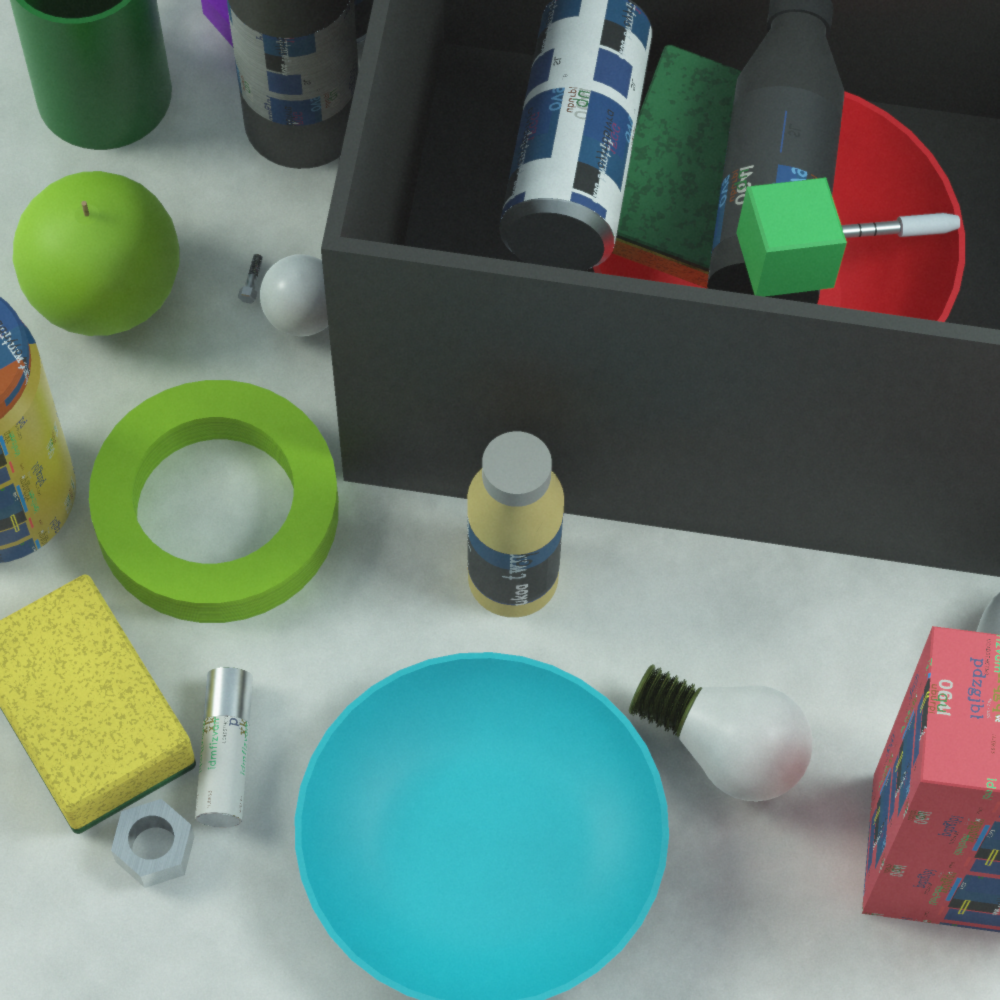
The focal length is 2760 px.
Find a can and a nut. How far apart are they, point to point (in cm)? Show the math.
Can: at (576, 133), depth ≈ 125.1 cm
Nut: at (145, 821), depth ≈ 123.8 cm
Difference across the image ≈ 36.6 cm
Depth difference = 125.1 - 123.8 = 1.3 cm
Distance = √(difference across the image² + depth difference²) = √(36.6² + 1.3²) = 36.6 cm
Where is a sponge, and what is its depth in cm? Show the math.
Position in the image: (677, 166)
Opposite edges: (659, 270), (699, 55)
Span in pixels = √((699 - 659)² + (270 - 55)²) = 219 px
Real span ≈ 10.5 cm
Distance from the camera = focal length · real span / span in pixels = 2760 · 10.5 / 219 = 132.3 cm
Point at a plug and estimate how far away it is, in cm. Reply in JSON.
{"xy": [905, 226], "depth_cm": 130.3}
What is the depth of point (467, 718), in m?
1.26
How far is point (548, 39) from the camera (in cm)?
129.0
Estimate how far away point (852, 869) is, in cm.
124.3
